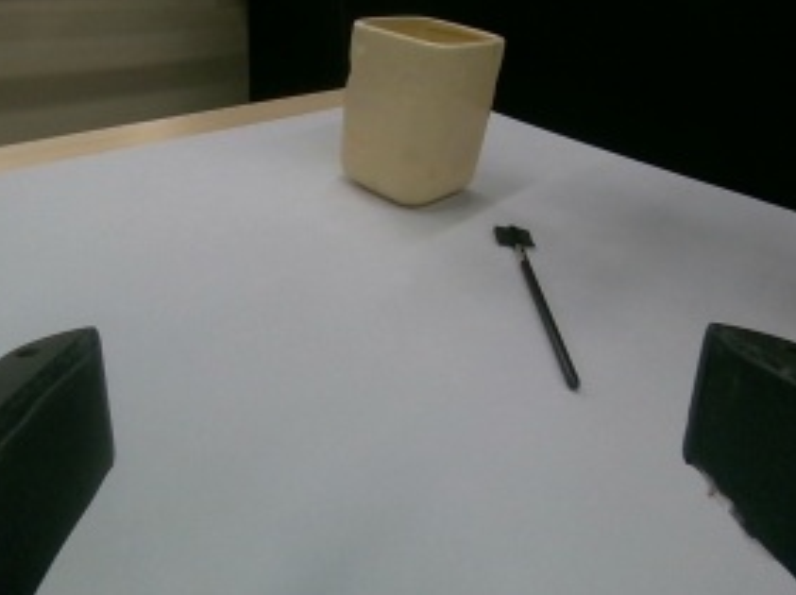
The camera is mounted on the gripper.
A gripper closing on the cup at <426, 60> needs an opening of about 10 cm.
